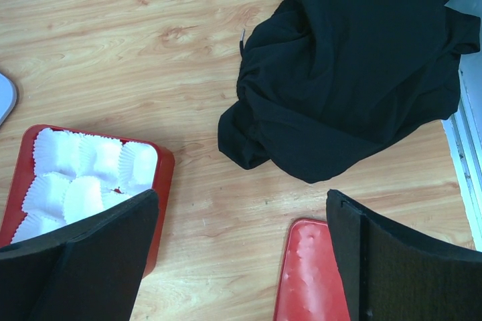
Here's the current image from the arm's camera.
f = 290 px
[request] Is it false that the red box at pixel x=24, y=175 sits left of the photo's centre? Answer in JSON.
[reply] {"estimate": "no"}
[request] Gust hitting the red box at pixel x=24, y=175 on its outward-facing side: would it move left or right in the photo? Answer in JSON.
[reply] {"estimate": "right"}
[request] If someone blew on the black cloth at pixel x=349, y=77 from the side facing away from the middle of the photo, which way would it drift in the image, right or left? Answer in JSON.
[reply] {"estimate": "left"}
